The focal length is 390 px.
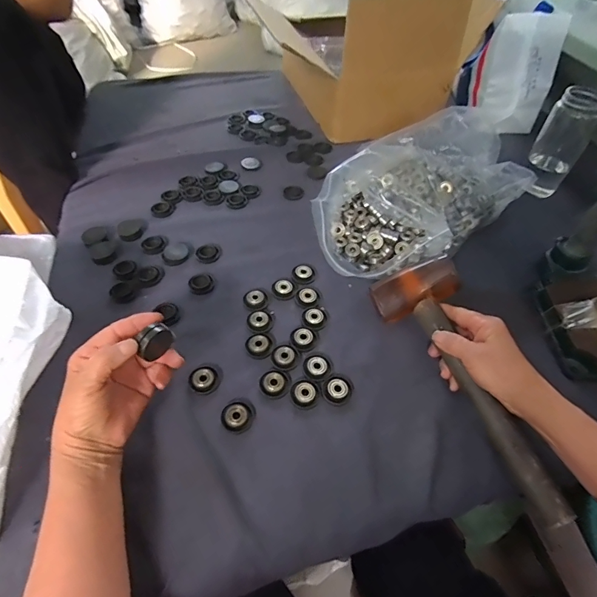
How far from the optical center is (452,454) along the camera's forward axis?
399 mm

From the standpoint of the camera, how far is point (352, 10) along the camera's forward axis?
63.5 centimetres

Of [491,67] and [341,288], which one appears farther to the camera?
[491,67]

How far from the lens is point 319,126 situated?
32.21 inches

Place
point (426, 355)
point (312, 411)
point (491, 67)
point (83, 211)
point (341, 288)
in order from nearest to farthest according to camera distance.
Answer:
1. point (312, 411)
2. point (426, 355)
3. point (341, 288)
4. point (83, 211)
5. point (491, 67)

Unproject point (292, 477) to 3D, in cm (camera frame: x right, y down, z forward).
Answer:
(-0.6, 17.0, 37.4)

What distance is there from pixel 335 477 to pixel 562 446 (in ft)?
0.686

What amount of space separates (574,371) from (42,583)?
0.547 metres

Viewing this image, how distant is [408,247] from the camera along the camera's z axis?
55.5 cm

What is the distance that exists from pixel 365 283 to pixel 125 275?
32.2 cm

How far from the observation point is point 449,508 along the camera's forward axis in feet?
1.208

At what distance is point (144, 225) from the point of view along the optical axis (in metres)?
0.601

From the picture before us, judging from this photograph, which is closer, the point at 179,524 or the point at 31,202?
the point at 179,524

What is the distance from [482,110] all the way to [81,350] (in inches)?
34.05

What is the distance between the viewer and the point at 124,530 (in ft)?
1.069

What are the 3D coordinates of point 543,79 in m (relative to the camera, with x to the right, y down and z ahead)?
(0.471, -0.420, 0.755)

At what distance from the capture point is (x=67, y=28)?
6.495 ft

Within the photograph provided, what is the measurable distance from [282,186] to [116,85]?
49.6 centimetres

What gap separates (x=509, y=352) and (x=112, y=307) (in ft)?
1.493

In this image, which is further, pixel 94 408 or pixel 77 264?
pixel 77 264

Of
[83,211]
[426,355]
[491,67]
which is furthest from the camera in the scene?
[491,67]

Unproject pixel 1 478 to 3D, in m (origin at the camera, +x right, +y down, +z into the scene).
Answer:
(-0.251, 0.152, 0.332)

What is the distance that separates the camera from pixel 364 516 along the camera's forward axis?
35.3cm
